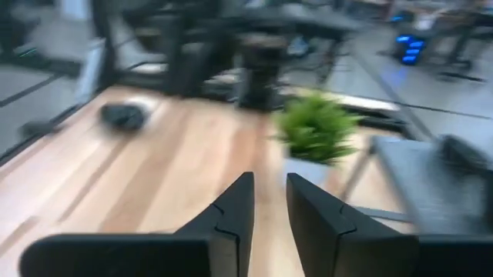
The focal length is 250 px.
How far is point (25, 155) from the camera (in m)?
0.40
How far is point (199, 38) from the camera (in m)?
0.25
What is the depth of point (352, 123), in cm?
35.1
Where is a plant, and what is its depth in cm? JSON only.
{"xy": [317, 125], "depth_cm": 34.0}
